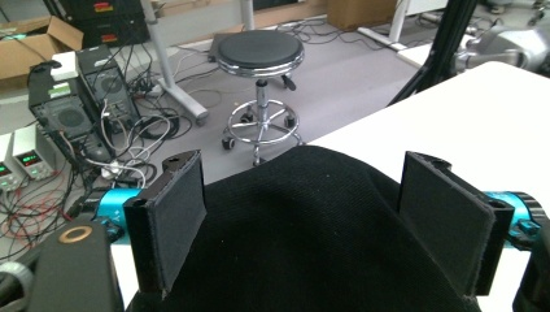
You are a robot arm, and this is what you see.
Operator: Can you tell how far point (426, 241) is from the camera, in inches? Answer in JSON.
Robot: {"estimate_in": 3.5}
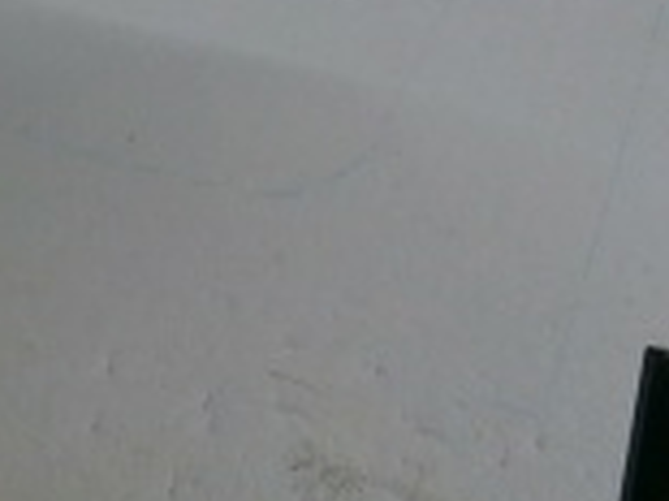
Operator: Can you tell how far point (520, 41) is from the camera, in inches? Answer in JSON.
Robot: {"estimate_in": 14.2}
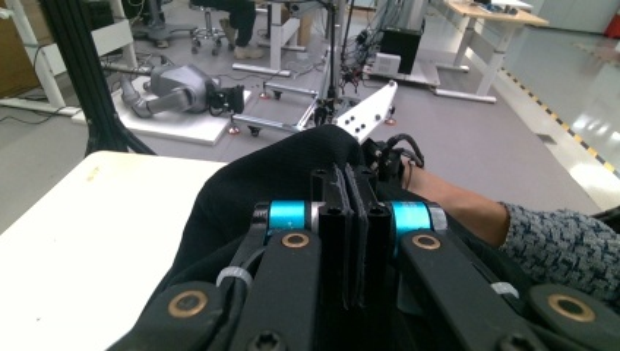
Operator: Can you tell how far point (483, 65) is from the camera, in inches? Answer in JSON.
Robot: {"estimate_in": 125.3}
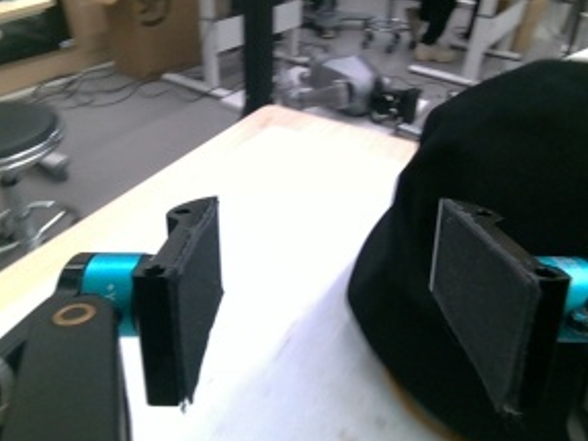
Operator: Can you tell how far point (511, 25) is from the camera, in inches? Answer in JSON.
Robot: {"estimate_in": 112.4}
